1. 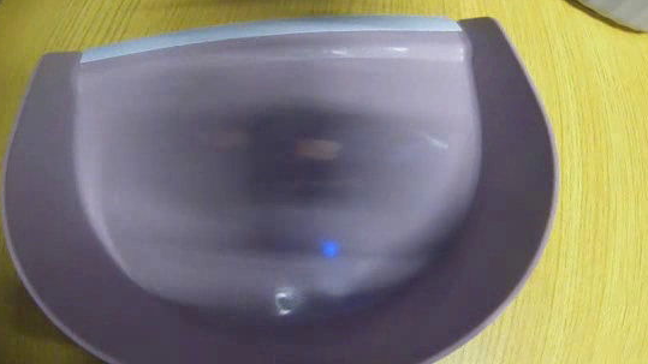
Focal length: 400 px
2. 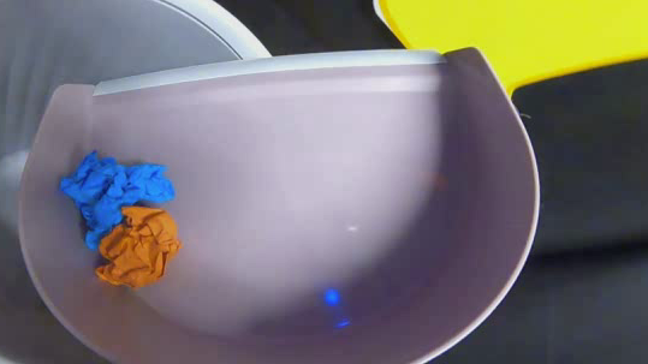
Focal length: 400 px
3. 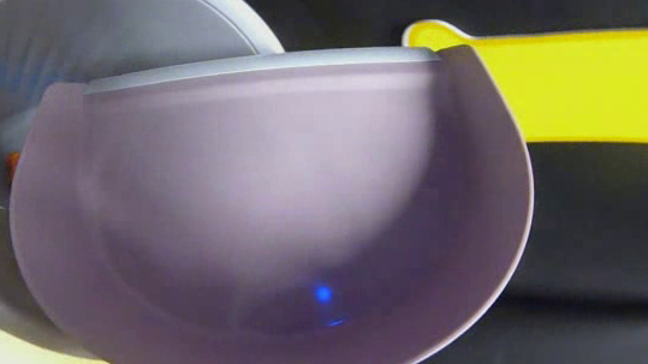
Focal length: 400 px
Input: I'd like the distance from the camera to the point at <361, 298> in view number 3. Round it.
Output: ~16 cm.
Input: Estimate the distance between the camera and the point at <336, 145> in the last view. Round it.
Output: ~17 cm.
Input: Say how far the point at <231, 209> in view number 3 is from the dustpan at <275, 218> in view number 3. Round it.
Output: ~2 cm.
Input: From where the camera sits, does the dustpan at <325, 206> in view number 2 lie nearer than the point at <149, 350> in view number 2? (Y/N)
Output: N.
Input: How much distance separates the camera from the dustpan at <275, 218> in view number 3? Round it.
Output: ~17 cm.
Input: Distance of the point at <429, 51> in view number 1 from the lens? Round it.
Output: ~16 cm.
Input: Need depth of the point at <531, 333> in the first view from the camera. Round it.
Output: ~16 cm.
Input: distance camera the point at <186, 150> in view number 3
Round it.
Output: ~16 cm.
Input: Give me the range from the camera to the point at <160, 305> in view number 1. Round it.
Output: ~14 cm.
